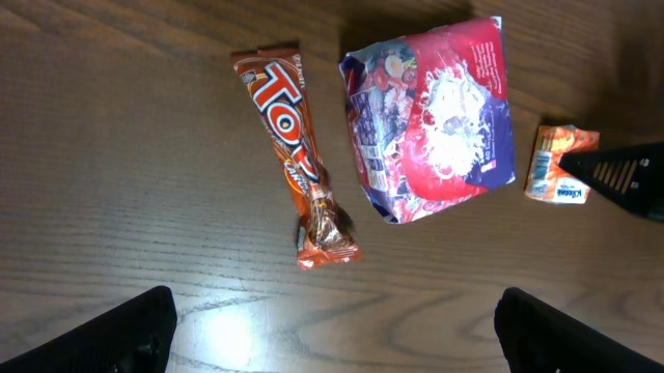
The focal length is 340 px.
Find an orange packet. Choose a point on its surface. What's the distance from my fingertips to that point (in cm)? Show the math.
Where the fingertips would meet: at (331, 306), depth ≈ 9.5 cm
Orange packet: at (268, 68), depth ≈ 23.4 cm
Forward = object depth − fingertip depth = 23.4 − 9.5 = 13.9 cm
Right of the fingertips ≈ -4.6 cm
Down from the fingertips ≈ -11.6 cm
Distance = √(forward² + right² + down²) = √(13.9² + (-4.6)² + (-11.6)²) = 18.7 cm
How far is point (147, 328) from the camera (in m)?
0.082
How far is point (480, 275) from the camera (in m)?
0.353
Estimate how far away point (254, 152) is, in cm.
26.4
